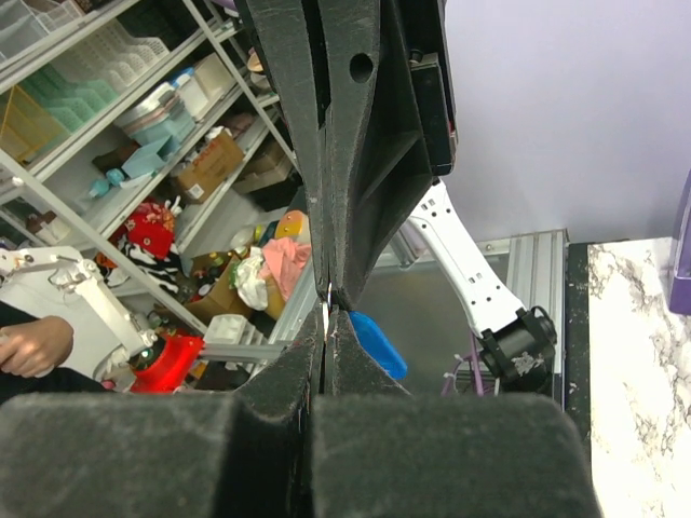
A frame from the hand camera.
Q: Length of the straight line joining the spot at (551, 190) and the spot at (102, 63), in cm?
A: approx. 216.3 cm
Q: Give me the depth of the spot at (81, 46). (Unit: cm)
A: approx. 193.6 cm
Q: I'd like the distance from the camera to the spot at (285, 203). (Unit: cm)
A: approx. 287.2 cm
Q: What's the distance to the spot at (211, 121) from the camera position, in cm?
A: approx. 223.6 cm
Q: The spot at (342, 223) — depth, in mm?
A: approx. 144 mm
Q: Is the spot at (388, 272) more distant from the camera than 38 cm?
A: yes
